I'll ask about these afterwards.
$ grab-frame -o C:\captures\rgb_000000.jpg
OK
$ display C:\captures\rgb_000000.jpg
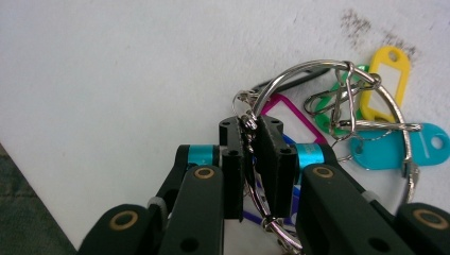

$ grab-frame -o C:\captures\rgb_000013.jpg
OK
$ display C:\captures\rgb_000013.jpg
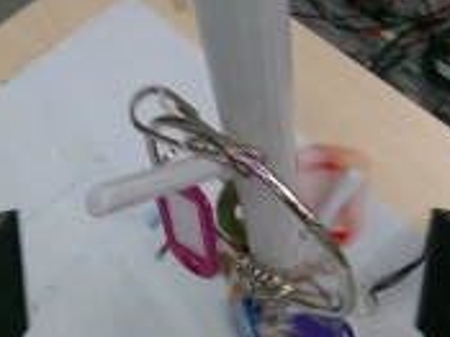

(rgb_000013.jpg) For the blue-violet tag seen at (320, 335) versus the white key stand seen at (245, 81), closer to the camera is the white key stand.
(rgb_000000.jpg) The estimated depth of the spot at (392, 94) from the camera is 12.6 cm.
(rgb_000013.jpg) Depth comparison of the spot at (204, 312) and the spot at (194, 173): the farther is the spot at (204, 312).
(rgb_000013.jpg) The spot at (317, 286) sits 23.9 cm from the camera.
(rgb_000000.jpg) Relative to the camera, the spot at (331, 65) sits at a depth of 10.3 cm.
